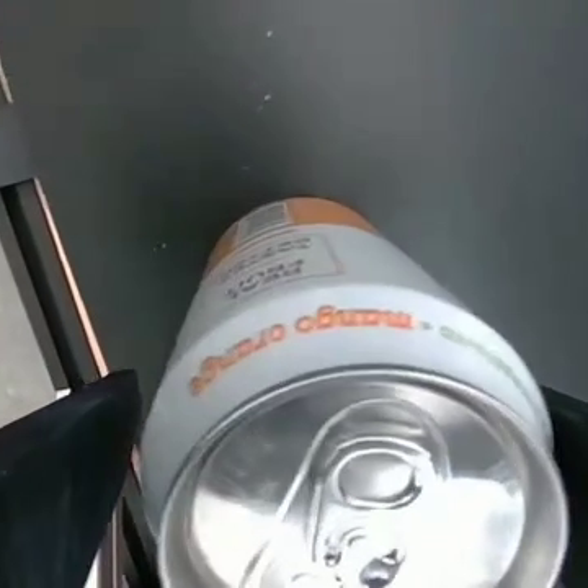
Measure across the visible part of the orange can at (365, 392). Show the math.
Actual size ~ 5.8 cm
Opposite edges: (157, 392), (541, 392)
Size in pixels = 541 - 157 = 384 px
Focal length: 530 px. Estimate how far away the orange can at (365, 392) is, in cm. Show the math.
Distance = focal length * actual size / size in pixels = 530 * 5.8 / 384 = 8.0 cm
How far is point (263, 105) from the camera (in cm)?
18.0
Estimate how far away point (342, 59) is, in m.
0.175
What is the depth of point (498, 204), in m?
0.188
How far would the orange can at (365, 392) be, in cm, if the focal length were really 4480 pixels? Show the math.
Distance = focal length * actual size / size in pixels = 4480 * 5.8 / 384 = 67.7 cm
